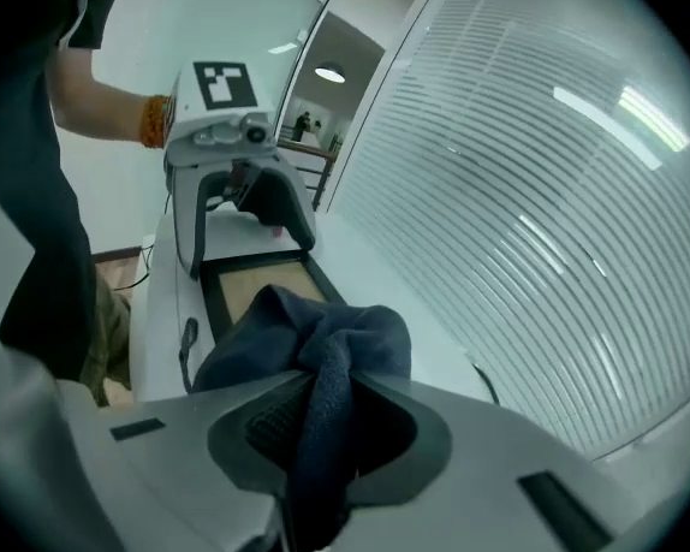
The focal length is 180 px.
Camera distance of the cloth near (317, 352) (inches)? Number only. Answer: 4.2
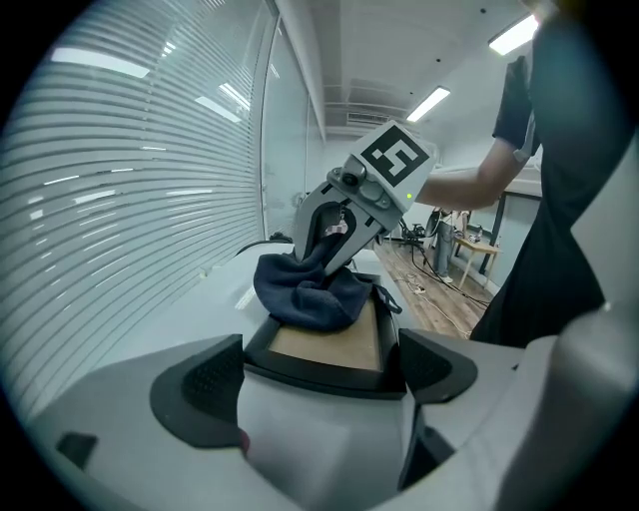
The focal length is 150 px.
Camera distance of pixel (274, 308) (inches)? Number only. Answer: 5.3
